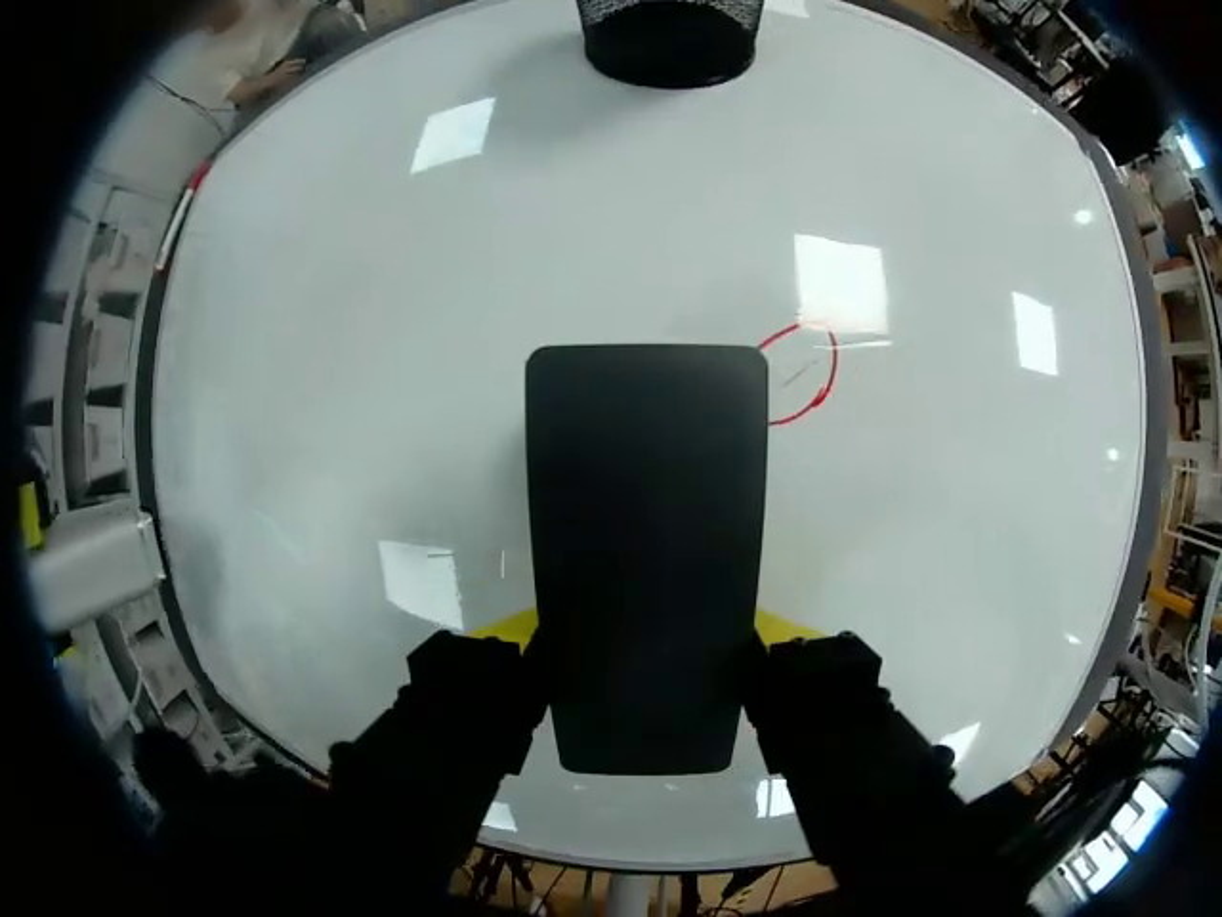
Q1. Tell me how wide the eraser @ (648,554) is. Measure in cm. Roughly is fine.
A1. Roughly 5 cm.

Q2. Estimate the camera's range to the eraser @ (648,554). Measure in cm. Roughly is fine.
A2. Somewhere near 8 cm.

